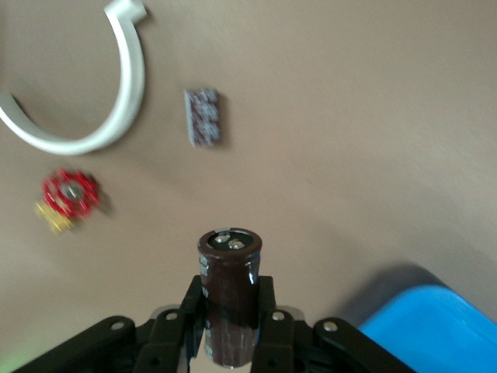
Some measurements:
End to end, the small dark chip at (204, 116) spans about 4.9 centimetres.
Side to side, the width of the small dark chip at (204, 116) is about 2.8 centimetres.
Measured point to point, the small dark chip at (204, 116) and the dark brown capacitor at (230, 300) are 17.0 centimetres apart.
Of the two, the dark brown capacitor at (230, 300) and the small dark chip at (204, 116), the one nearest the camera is the dark brown capacitor.
